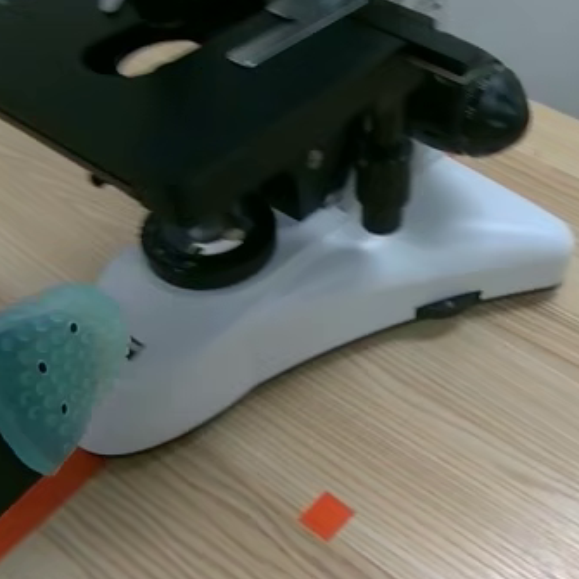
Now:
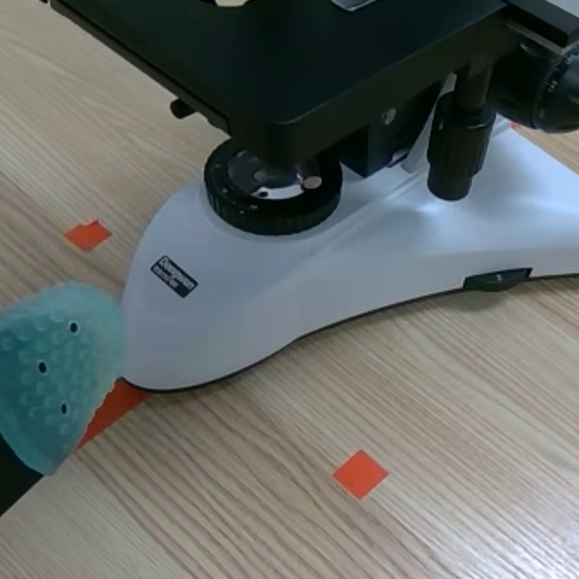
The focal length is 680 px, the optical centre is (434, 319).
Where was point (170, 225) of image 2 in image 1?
[111, 290]
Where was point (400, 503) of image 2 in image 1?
[369, 541]
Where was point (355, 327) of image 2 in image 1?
[311, 369]
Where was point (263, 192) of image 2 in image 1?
[198, 248]
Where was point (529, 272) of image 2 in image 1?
[479, 294]
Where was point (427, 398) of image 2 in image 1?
[389, 432]
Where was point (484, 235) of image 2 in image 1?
[428, 264]
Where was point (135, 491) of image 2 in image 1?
[101, 560]
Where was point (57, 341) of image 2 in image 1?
on the gripper
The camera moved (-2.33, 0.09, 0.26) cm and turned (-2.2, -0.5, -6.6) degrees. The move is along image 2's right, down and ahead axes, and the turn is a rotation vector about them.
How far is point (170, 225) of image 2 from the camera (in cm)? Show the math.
Same point in image 1: (111, 290)
Lens distortion: small
Without the rotation = (111, 290) rotated by (2.2, 0.5, 6.6) degrees = (124, 227)
Disparity in x = 124 - 170 = -46 px
Pixels from centre = 124 - 434 = -310 px
Depth = (focal length * move right - pixels from centre * move ahead) / disparity = (680 * (-2.33) - (-310) * 0.26) / (-46) = (-1584.4 - (-80.6)) / (-46) = -1503.8 / (-46) = 32.7 cm
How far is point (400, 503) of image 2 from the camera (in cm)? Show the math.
Same point in image 1: (369, 541)
Lens distortion: small
Without the rotation = (369, 541) rotated by (2.2, 0.5, 6.6) degrees = (352, 504)
Disparity in x = 352 - 400 = -48 px
Pixels from centre = 352 - 434 = -82 px
Depth = (focal length * move right - pixels from centre * move ahead) / disparity = (680 * (-2.33) - (-82) * 0.26) / (-48) = (-1584.4 - (-21.32)) / (-48) = -1563.08 / (-48) = 32.6 cm
